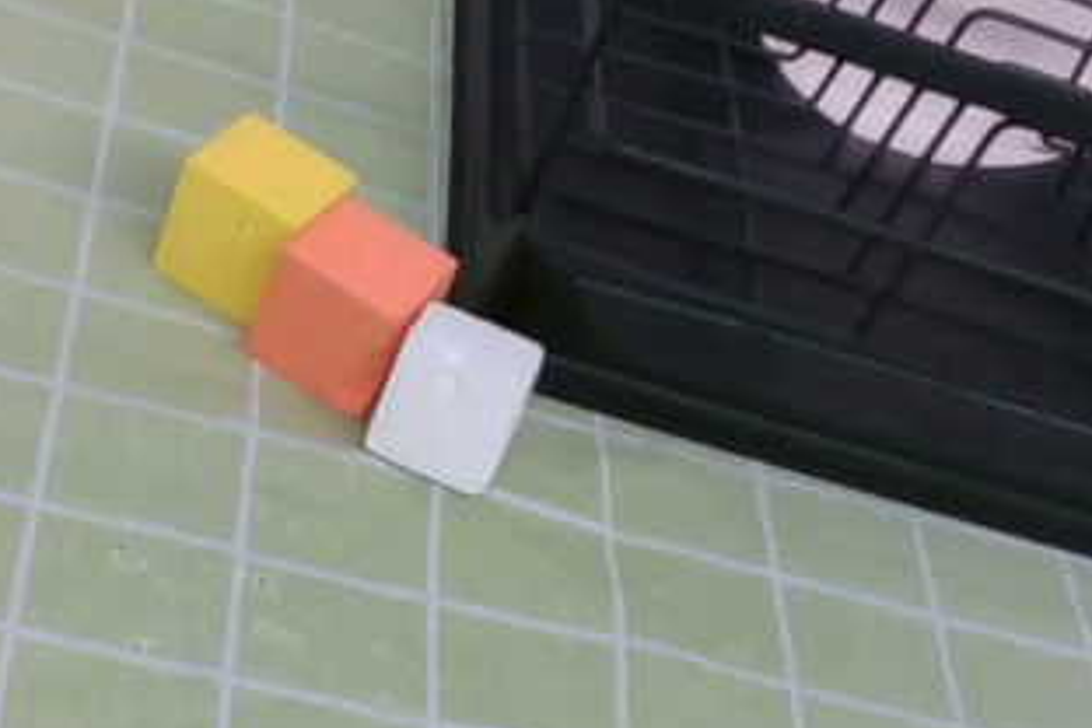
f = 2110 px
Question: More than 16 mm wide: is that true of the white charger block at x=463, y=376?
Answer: yep

